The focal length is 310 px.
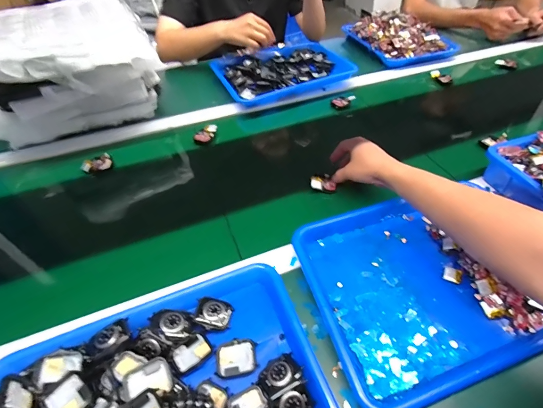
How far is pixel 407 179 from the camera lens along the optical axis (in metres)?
0.401

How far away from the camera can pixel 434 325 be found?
36.5cm

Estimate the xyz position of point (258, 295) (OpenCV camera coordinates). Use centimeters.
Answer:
(-1.6, 12.0, 40.7)

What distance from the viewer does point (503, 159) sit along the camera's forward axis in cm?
46.7

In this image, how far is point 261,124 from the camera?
0.746 metres

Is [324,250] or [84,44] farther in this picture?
[84,44]

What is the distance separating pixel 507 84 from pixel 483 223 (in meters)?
0.852

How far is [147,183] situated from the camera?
77.0 centimetres

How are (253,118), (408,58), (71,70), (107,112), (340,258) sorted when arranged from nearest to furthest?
(340,258) → (71,70) → (107,112) → (253,118) → (408,58)

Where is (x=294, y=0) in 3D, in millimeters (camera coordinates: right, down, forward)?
(78, -642, 975)

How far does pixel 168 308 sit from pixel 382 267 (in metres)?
0.284

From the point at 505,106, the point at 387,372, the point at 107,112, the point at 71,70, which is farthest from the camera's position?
the point at 505,106

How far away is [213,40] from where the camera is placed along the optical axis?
2.723 feet

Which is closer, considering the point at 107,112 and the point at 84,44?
the point at 84,44

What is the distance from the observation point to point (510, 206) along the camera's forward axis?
0.325 meters

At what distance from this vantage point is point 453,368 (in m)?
0.331

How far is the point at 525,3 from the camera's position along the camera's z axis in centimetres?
103.3

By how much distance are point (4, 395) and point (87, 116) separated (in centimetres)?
51.1

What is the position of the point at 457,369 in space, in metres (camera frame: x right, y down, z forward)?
(0.209, 0.185, 0.329)

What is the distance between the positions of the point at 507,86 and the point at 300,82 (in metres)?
0.692

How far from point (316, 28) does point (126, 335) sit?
923mm

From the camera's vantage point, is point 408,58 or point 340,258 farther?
point 408,58

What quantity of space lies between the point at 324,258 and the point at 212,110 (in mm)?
464
